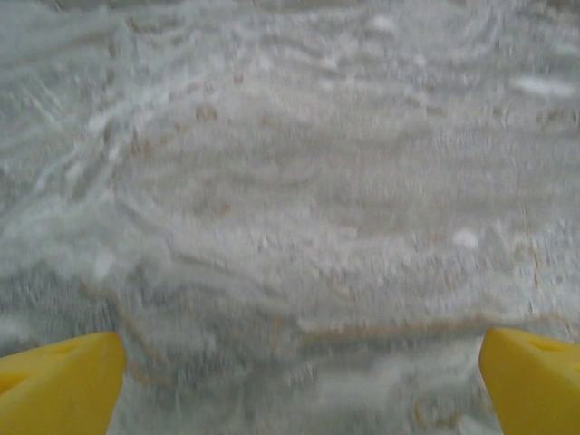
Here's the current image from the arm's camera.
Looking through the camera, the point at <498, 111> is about 19.8 centimetres away.
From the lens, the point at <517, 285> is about 15.0 centimetres away.
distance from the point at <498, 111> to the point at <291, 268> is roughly 14.7 centimetres
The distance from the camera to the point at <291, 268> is 16.5 centimetres.
